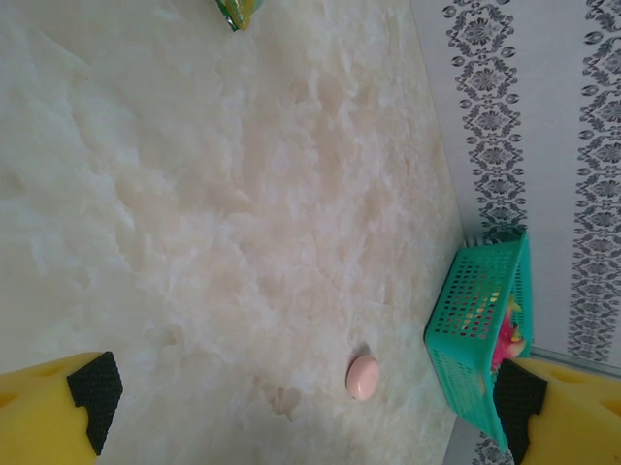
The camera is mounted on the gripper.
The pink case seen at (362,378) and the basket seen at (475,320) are 23.4 cm apart.
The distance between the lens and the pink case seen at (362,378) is 41.0 cm.
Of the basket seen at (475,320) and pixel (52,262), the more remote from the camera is the basket seen at (475,320).
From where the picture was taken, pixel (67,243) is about 18.8 cm away.
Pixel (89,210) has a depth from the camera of 19.4 cm.
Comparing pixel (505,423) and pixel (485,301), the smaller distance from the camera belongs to pixel (505,423).
